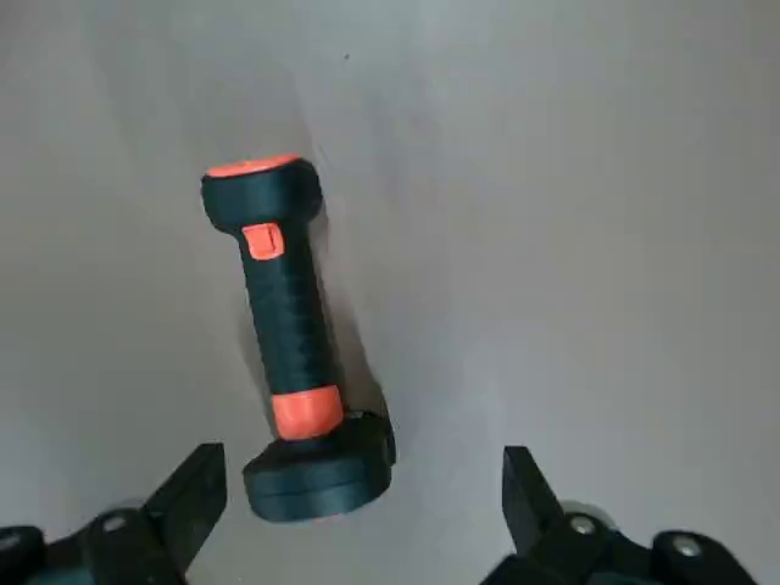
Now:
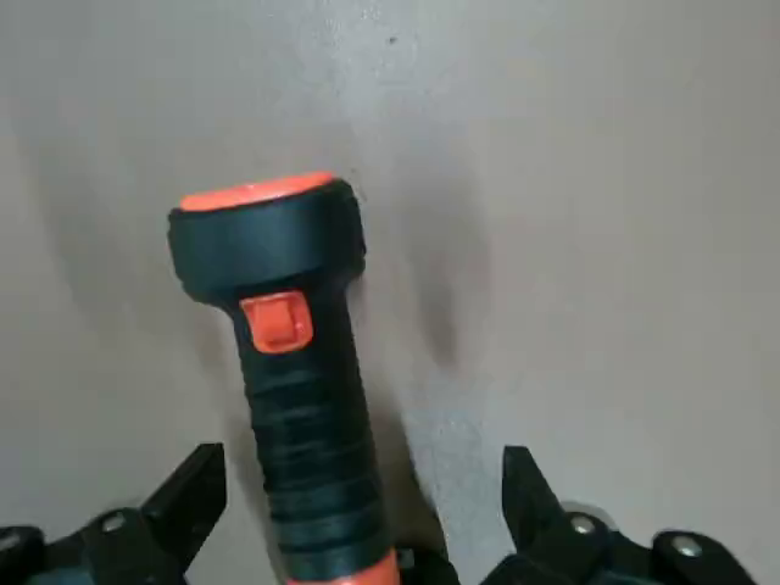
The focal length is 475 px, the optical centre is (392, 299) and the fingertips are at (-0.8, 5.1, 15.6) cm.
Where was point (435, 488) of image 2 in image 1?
[379, 371]
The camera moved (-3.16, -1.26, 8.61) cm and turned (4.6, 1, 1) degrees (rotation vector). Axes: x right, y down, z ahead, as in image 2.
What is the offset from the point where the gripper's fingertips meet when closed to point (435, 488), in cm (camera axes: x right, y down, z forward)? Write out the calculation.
Same point in image 1: (379, 371)
Lens distortion: small
With the camera's turn undone = (379, 371) rotated by (-4.6, -1, -1) degrees = (372, 411)
Shift in y = 411 − 488 = -77 px
Pixels from centre = 411 − 299 = 112 px
Depth = (focal length × move down − pixels from centre × move ahead) ÷ shift = (475 × (-1.26) − 112 × 8.61) ÷ (-77) = (-598.5 − 964.32) ÷ (-77) = -1562.82 ÷ (-77) = 20.3 cm
Right of the camera = (x − centre x) × depth ÷ focal length = (435 − 392) × 20.3 ÷ 475 = 1.8 cm
Down from the camera = (y − centre y) × depth ÷ focal length = (488 − 299) × 20.3 ÷ 475 = 8.1 cm
Offset = (right, down, depth) − fingertips = (1.8, 8.1, 20.3) − (-0.8, 5.1, 15.6) = (2.6, 3.0, 4.7) cm
Between the fingers? no
